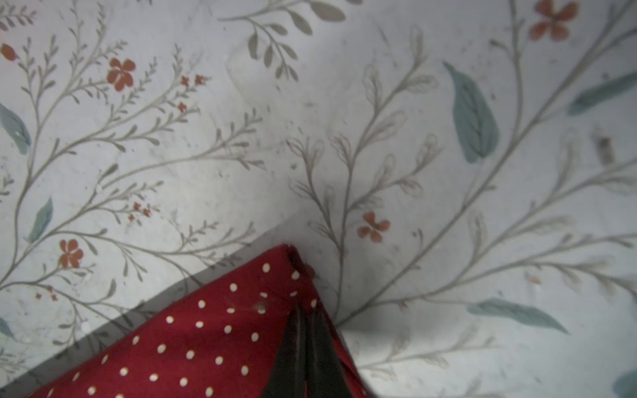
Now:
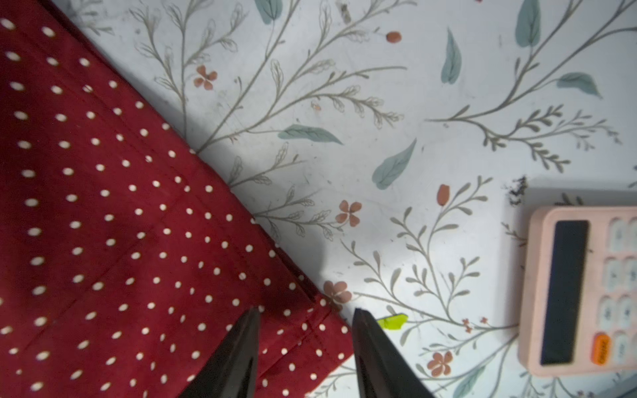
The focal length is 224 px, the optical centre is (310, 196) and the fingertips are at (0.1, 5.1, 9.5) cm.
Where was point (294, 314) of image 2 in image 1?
out of view
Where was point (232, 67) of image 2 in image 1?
[411, 216]
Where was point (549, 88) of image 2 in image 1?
out of view
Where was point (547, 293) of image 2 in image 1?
out of view
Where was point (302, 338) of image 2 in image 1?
out of view
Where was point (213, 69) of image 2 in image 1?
[386, 217]
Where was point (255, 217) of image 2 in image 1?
out of view
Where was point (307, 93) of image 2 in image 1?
[520, 259]
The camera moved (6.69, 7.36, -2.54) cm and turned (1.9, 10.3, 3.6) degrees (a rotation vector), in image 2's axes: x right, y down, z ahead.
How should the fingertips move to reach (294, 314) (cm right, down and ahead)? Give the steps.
Same point in image 1: out of view, so can't triangulate
Estimated depth: about 12.7 cm
Right of the camera: about -0.9 cm
Down from the camera: about 6.3 cm
Offset = (right, down, depth) - fingertips = (-0.9, 6.3, 12.7) - (0.1, 5.1, 9.5) = (-1.0, 1.2, 3.2) cm
Between the fingers? no
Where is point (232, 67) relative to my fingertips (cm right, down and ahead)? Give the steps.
Same point in image 1: (411, 216)
Lens distortion: small
Corrected for the turn = (411, 216) rotated by (-1.9, -10.3, -3.6) degrees = (367, 217)
Shift in y = 217 - 67 = 150 px
Pixels from centre = 217 - 196 = 21 px
Depth = (focal length * move down - pixels from centre * move ahead) / shift = (224 * 7.36 - 21 * (-2.54)) / 150 = (1648.64 - (-53.34)) / 150 = 1701.98 / 150 = 11.3 cm
Right of the camera: about -3.9 cm
Down from the camera: about -6.1 cm
Offset = (right, down, depth) - fingertips = (-3.9, -6.1, 11.3) - (0.1, 5.1, 9.5) = (-4.0, -11.2, 1.8) cm
Between the fingers? no
